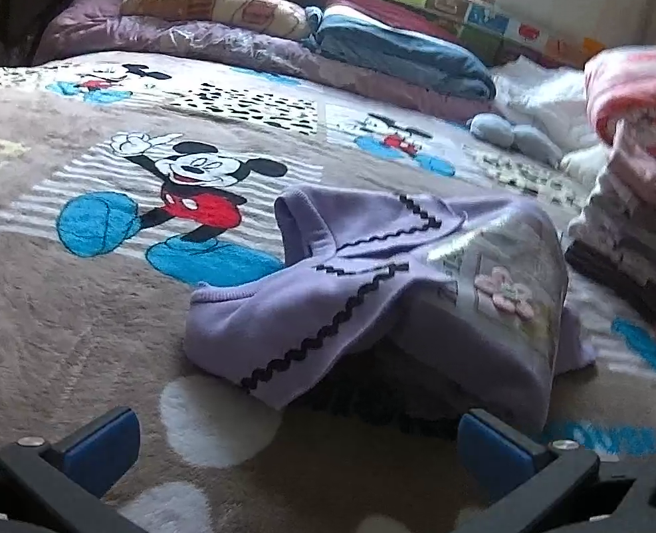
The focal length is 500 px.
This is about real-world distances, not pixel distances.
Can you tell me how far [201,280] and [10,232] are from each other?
17.3 cm

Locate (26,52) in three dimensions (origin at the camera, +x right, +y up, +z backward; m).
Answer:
(-1.147, 0.857, -1.519)

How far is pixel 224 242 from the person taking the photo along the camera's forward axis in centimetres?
42.9

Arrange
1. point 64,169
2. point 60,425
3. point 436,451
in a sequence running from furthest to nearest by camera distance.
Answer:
point 64,169 > point 436,451 > point 60,425

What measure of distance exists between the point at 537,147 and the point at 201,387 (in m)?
1.274

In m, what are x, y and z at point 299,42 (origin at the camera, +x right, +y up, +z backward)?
(-0.081, 0.695, -1.417)

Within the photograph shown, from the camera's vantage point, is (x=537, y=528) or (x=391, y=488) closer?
(x=537, y=528)

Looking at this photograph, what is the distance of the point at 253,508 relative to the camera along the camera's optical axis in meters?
0.206

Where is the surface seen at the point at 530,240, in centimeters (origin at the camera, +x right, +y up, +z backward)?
(13.8, 1.9, -31.7)

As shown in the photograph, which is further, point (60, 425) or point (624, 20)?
point (624, 20)

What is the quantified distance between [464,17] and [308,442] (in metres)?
1.841

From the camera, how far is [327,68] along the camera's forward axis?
1.344m

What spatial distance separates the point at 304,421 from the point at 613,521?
0.712 feet

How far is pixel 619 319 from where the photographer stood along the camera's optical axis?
525 millimetres

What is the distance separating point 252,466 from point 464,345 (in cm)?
12.3

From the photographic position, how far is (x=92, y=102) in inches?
30.94

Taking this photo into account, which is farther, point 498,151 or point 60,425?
point 498,151

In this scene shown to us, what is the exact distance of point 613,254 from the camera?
57.7 cm

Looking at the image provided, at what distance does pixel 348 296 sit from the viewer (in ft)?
0.804

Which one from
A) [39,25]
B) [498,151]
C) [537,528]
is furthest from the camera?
[39,25]

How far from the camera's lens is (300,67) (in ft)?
4.460

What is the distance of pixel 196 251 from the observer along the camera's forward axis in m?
0.402

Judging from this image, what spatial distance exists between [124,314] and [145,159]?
32.7 cm
